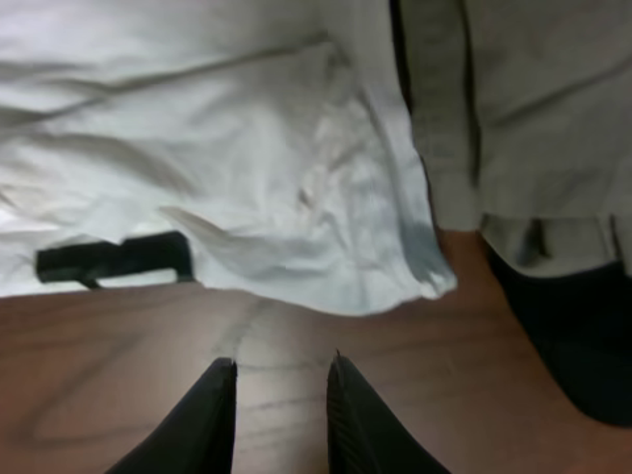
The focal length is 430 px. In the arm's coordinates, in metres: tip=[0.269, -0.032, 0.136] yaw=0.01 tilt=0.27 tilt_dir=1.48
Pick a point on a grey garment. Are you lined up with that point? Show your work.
Grey garment: at (558, 83)
Going straight down, the gripper lands at: (276, 256)
Gap right in the picture ≈ 0.115 m
Gap up in the picture ≈ 0.084 m
Picture right, in the arm's axes = (cos(yaw), sin(yaw)) = (cos(0.01), sin(0.01)) = (1.000, 0.010)
Picture up, in the arm's axes = (-sin(yaw), cos(yaw)) = (-0.010, 1.000)
Move = gap right × picture right + gap up × picture up = 0.115 × (1.000, 0.010) + 0.084 × (-0.010, 1.000) = (0.114, 0.085) m
New position = tip + move = (0.269, -0.032) + (0.114, 0.085) = (0.383, 0.053) m
Distance to move = √(0.114² + 0.085²) = 0.142 m
Lined up (within 0.02 m)? 0.142 ≥ 0.02, so no
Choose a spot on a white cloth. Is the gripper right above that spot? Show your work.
White cloth: at (82, 120)
Going straight down, the gripper lands at: (276, 256)
Gap right in the picture ≈ -0.102 m
Gap up in the picture ≈ 0.074 m
Picture right, in the arm's axes = (cos(yaw), sin(yaw)) = (cos(0.01), sin(0.01)) = (1.000, 0.010)
Picture up, in the arm's axes = (-sin(yaw), cos(yaw)) = (-0.010, 1.000)
Move = gap right × picture right + gap up × picture up = -0.102 × (1.000, 0.010) + 0.074 × (-0.010, 1.000) = (-0.103, 0.073) m
New position = tip + move = (0.269, -0.032) + (-0.103, 0.073) = (0.166, 0.041) m
Distance to move = √((-0.103)² + 0.073²) = 0.126 m
Lined up (within 0.02 m)? 0.126 ≥ 0.02, so no
